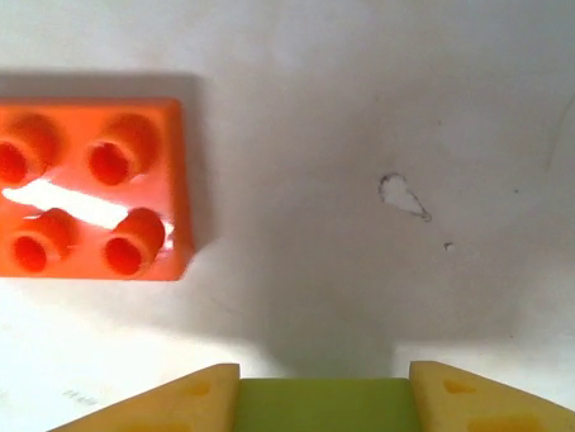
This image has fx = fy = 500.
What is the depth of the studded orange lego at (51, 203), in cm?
8.8
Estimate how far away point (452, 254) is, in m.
0.096
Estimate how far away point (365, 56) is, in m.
0.083
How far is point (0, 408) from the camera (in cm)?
11.4
